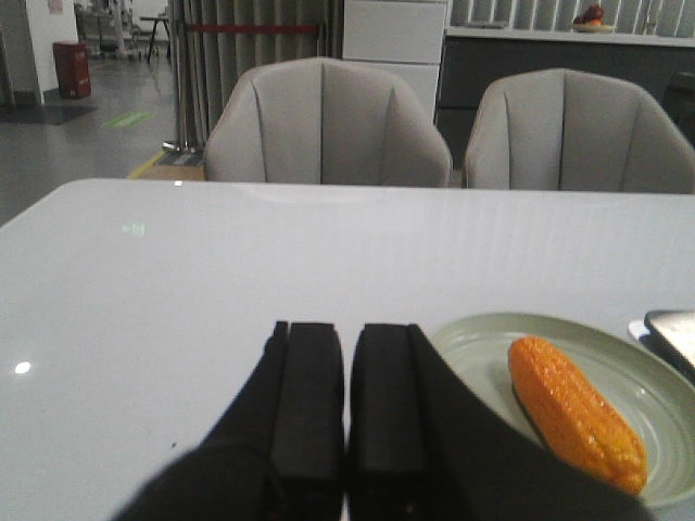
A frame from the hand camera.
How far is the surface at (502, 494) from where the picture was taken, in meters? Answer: ~0.061 meters
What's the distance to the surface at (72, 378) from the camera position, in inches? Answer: ~15.8 inches
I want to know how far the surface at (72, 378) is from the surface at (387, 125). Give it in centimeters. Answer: ~81.8 centimeters
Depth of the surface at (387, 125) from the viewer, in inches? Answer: ~43.0 inches
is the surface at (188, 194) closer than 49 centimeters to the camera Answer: no
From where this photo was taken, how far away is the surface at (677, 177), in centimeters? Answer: ~105.7 centimeters
